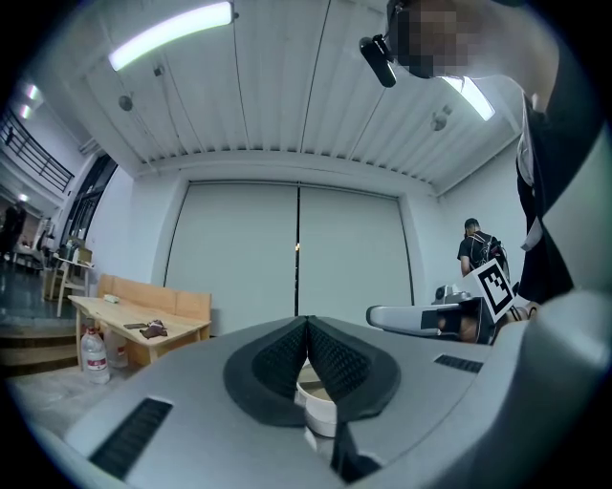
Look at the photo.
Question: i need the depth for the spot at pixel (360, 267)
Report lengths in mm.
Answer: 1802 millimeters

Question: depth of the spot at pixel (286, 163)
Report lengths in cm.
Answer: 179.5 centimeters

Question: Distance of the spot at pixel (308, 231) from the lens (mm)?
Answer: 1847 millimeters

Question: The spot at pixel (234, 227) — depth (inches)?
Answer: 68.5 inches

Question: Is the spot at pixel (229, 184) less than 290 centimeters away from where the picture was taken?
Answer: yes

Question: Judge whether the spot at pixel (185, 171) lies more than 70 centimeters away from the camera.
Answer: yes

